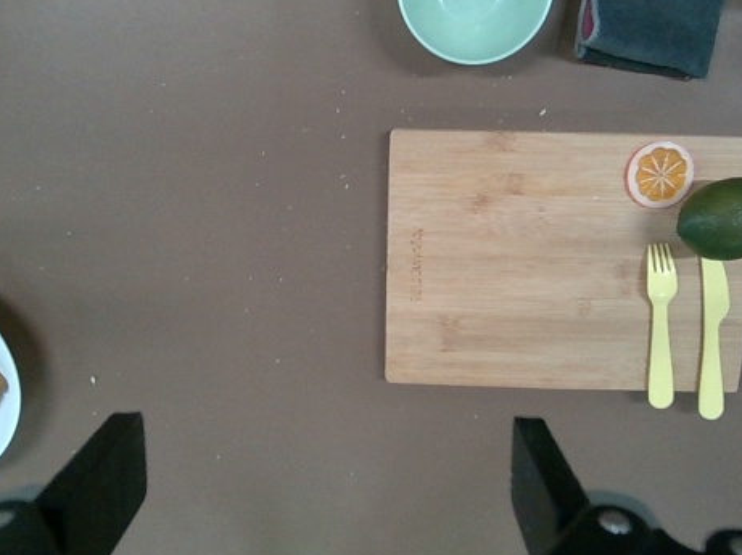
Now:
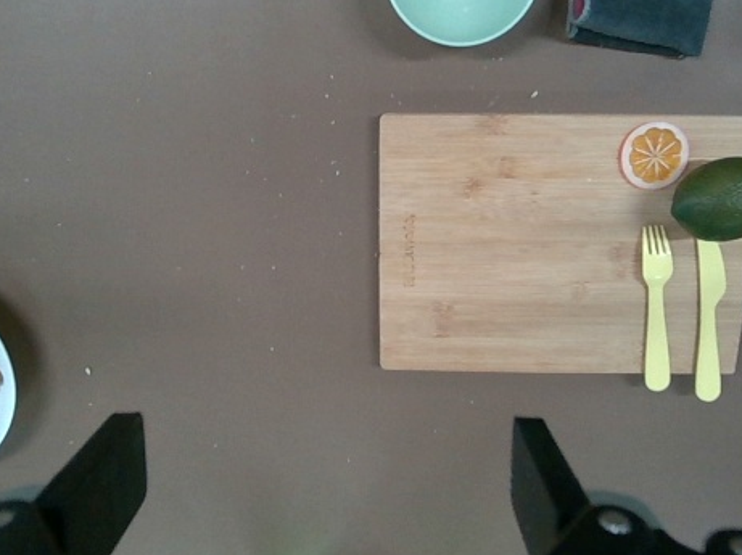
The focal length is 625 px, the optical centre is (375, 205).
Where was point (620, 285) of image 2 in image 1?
[625, 302]
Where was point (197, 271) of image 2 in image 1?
[205, 281]
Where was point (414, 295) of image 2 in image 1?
[420, 309]
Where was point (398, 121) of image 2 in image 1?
[408, 136]
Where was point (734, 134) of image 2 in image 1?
[739, 155]
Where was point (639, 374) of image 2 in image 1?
[643, 391]
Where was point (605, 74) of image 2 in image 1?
[613, 94]
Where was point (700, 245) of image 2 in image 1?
[705, 264]
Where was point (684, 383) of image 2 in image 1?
[688, 401]
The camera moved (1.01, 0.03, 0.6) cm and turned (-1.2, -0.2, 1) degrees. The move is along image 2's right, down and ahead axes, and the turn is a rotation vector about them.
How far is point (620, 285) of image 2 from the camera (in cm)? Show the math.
Match in image 1: (625, 302)
Lens distortion: small
Without the rotation = (625, 302) rotated by (1.2, 0.2, -1) degrees = (628, 284)
Parallax in x = 628 - 620 = 8 px, too small to triangulate
Depth by eye: about 55.6 cm
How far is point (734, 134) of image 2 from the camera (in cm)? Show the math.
Match in image 1: (739, 155)
Lens distortion: small
Without the rotation = (739, 155) rotated by (1.2, 0.2, -1) degrees = (742, 135)
Parallax in x = 742 - 734 = 8 px, too small to triangulate
Depth by eye: about 52.3 cm
